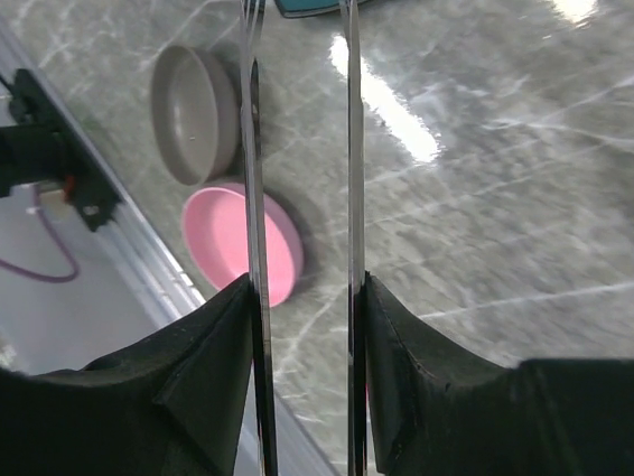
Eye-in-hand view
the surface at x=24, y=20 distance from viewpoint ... 19.1 in
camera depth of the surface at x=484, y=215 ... 10.9 in
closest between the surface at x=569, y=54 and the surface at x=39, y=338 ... the surface at x=569, y=54
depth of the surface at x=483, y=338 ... 11.8 in
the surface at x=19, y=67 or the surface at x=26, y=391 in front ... the surface at x=26, y=391
